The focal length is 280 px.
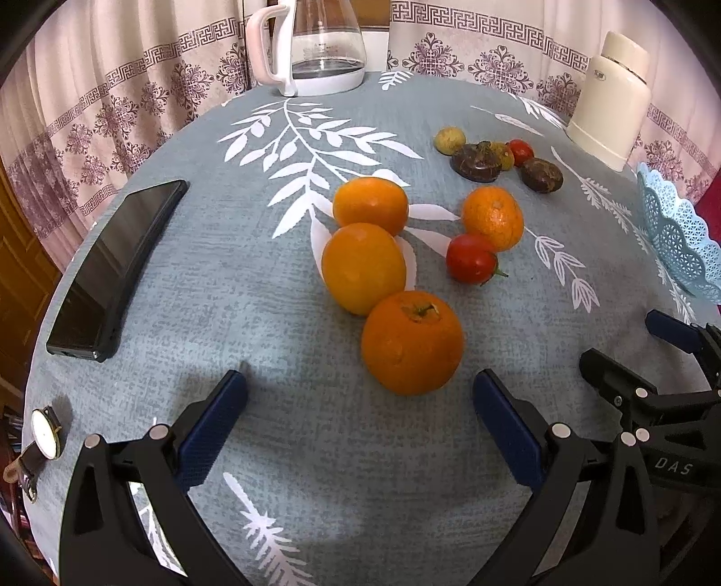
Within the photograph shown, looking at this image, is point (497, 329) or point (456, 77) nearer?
point (497, 329)

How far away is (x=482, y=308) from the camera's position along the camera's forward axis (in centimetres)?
13.1

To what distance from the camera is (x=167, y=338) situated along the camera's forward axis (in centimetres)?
11.6

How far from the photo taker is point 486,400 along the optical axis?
93 mm

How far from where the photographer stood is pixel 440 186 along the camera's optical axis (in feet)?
0.623

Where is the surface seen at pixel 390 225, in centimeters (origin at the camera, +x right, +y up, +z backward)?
(1.7, 3.6, -14.1)

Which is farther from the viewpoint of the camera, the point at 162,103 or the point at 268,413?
the point at 162,103

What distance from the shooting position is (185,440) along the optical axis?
0.200ft

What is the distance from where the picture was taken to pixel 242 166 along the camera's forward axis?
207mm

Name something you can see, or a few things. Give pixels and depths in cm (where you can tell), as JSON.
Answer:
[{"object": "red tomato", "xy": [471, 258], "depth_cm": 12.7}, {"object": "pale blue lattice basket", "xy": [676, 235]}, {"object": "wristwatch", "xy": [43, 435]}, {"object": "black phone", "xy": [113, 266]}, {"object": "glass kettle", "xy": [316, 45]}]

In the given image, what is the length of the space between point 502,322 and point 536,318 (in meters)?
0.023

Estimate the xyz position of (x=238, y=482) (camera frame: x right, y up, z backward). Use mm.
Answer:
(-48, -74, -84)

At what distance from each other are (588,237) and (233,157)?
1.047 feet

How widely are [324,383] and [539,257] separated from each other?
0.151 m

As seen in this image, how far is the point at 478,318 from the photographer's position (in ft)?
0.420

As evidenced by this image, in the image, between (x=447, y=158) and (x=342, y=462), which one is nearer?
(x=342, y=462)

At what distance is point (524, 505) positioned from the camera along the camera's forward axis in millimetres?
75

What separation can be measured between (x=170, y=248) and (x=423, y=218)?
16.9 cm
